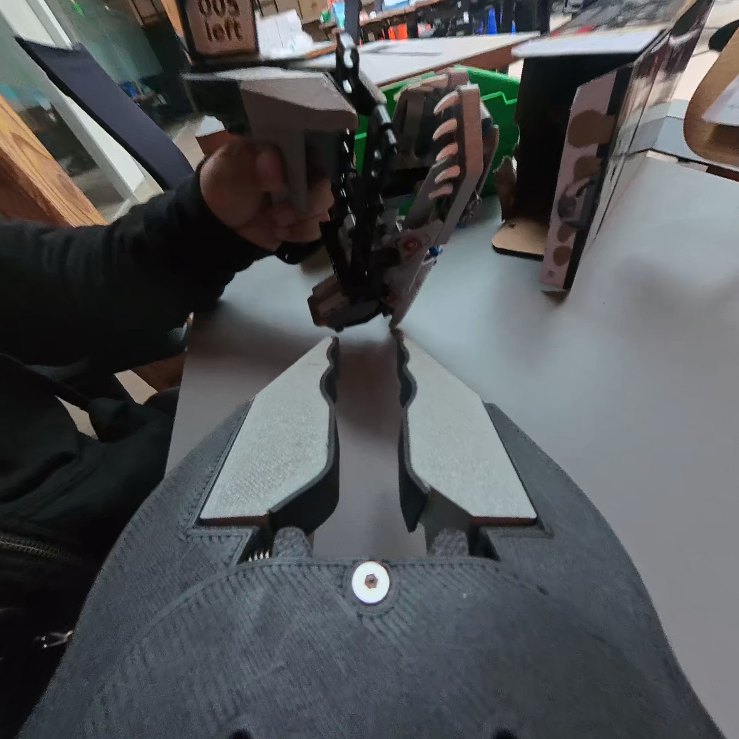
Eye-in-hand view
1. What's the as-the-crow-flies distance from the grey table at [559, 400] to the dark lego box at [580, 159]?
15.4 cm
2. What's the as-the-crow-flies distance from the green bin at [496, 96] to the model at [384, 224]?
27.9 cm
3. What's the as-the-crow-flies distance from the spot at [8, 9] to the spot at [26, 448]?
503.6 cm
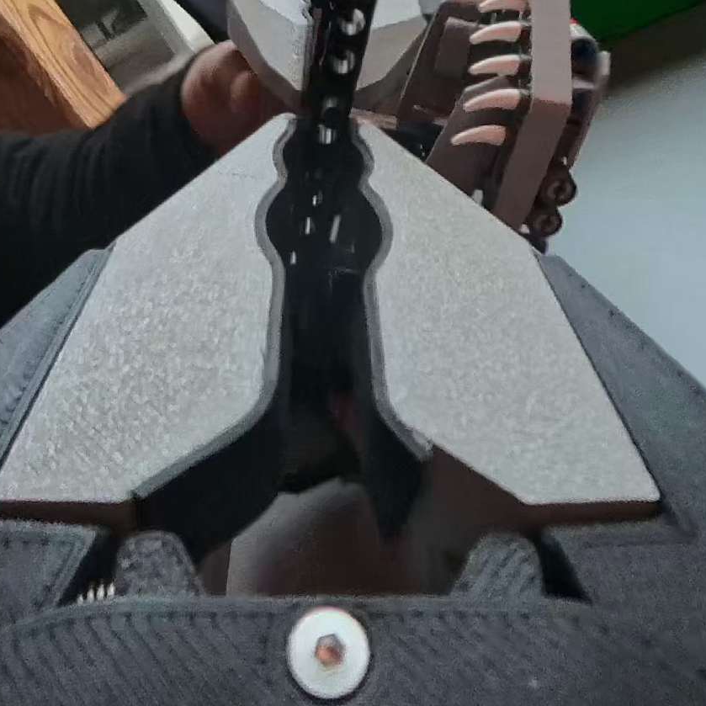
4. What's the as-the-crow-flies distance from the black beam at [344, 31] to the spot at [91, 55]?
106.1 cm
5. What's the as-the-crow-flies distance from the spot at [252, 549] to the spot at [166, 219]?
17.8 cm
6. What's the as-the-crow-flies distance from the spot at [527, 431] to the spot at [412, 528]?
1.8 cm
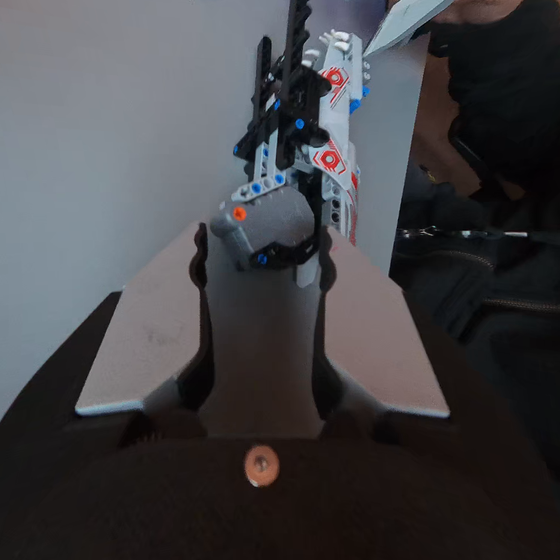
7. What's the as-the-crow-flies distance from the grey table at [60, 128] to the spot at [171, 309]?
12.7 cm
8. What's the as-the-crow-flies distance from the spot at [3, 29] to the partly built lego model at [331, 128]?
17.0 cm
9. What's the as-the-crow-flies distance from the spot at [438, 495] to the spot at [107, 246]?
15.3 cm
